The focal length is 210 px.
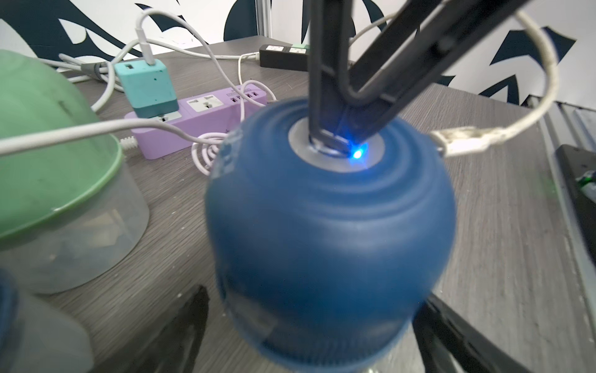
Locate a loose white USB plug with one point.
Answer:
(464, 142)

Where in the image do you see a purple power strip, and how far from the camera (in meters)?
[199, 112], 0.234 meters

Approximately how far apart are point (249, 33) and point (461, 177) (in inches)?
28.07

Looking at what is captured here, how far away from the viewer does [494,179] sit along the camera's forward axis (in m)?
0.240

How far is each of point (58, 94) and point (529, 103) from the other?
0.677 meters

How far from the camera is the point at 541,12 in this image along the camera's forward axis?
364mm

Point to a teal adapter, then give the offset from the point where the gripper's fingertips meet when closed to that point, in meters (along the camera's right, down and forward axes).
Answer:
(146, 87), offset (-0.153, -0.134, 0.107)

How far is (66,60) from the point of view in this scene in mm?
334

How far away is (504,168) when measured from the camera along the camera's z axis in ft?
0.840

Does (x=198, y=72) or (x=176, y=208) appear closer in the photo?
(x=176, y=208)

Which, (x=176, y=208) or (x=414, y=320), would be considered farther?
(x=176, y=208)

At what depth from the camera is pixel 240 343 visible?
0.382 ft

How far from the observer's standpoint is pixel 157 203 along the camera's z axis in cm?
17.9

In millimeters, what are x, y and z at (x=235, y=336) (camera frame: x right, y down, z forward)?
(-39, 84, 119)

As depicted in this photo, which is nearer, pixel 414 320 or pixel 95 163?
pixel 414 320

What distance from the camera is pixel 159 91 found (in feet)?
0.692

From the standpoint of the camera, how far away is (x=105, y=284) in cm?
13.2

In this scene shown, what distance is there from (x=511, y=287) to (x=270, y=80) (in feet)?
1.367

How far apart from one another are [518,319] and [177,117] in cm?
32.7

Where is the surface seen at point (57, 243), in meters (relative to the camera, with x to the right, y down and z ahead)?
(-0.127, 0.031, 0.107)
